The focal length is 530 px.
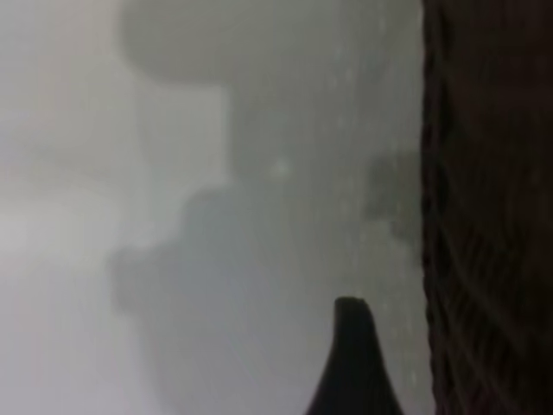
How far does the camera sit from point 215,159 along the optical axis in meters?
0.184

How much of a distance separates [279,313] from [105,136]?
8.8 cm

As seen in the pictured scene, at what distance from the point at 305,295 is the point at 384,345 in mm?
38

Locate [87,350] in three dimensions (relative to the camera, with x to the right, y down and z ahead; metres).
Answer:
(-0.071, 0.050, 0.194)

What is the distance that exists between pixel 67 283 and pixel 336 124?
11.0cm

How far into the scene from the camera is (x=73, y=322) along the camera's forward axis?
0.627 ft

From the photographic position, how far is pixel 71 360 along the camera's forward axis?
0.194 meters

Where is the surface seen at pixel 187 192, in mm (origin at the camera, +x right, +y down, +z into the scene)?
(-33, -8, 185)

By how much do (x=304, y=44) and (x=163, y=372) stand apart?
0.128m

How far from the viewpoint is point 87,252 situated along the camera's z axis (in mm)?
186

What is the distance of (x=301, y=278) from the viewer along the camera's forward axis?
0.641ft

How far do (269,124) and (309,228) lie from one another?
4.0 centimetres

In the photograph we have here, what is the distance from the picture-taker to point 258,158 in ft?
0.608

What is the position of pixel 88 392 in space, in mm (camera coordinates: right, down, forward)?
(-71, 66, 197)

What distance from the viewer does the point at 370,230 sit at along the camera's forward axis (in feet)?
0.637

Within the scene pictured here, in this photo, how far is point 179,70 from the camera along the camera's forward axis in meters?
0.177

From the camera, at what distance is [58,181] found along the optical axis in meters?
0.181

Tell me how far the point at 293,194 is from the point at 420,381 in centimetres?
9.1
